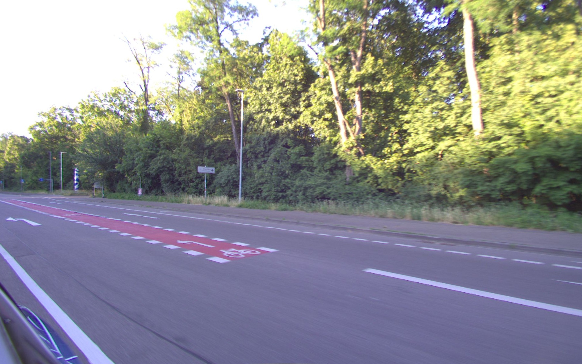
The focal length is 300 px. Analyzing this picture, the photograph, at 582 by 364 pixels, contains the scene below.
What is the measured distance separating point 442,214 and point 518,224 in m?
2.83

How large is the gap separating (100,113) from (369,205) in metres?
60.7

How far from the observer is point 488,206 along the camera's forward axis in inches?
522

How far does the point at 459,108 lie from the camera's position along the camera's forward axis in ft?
52.7

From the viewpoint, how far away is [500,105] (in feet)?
46.8

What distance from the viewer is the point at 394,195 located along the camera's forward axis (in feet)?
57.0

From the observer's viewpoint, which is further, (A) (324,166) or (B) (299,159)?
(B) (299,159)

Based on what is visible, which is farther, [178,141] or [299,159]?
[178,141]

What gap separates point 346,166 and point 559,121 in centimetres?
999

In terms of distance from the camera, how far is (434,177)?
15.9 metres

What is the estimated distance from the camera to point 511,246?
8476mm

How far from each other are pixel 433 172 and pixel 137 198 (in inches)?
1193

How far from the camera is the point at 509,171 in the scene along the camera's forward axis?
12516 millimetres

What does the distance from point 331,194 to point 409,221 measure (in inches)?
219

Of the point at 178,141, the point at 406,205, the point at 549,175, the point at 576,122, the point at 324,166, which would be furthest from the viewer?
the point at 178,141

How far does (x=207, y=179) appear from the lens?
2759cm

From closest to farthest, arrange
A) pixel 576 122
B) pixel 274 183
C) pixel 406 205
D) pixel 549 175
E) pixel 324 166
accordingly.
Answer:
pixel 549 175
pixel 576 122
pixel 406 205
pixel 324 166
pixel 274 183

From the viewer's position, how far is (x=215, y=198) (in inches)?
1123

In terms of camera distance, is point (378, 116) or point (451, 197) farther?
point (378, 116)

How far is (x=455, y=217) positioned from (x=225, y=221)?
10.4 meters

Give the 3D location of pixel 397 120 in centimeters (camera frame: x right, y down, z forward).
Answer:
(739, -392, 2019)

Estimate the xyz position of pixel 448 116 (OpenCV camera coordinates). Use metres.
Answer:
(9.51, -3.66, 17.72)

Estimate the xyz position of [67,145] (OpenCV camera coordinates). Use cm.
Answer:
(-4681, -730, 6455)
